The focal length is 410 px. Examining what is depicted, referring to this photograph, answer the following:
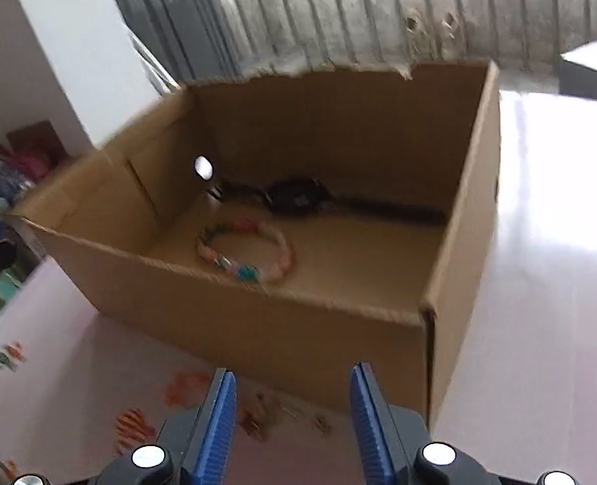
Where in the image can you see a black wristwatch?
(300, 195)

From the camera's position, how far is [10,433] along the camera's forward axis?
10.33 inches

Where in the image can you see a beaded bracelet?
(244, 251)

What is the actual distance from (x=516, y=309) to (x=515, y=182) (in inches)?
5.47

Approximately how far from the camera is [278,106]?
0.36 m

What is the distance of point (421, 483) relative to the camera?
0.07 metres

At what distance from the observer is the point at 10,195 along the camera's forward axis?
1.01 meters

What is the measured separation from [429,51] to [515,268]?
1.88m

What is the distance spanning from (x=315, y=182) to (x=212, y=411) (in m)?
0.30

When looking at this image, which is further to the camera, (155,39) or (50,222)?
(155,39)

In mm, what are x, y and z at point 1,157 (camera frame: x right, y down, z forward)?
(-931, -291, 1035)

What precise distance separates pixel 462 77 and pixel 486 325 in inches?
6.79

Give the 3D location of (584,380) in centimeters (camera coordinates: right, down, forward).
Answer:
(16.6, 7.5, 18.5)

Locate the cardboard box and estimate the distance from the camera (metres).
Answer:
(295, 304), 0.145 metres

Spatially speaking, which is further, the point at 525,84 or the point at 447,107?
the point at 525,84

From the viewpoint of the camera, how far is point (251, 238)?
1.171ft

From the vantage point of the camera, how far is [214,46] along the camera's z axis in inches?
58.28

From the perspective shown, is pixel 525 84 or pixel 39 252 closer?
pixel 39 252

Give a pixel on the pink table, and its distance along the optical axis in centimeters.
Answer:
(595,404), 17.3 centimeters

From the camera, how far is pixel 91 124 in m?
1.04

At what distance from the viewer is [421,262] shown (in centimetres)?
28.5
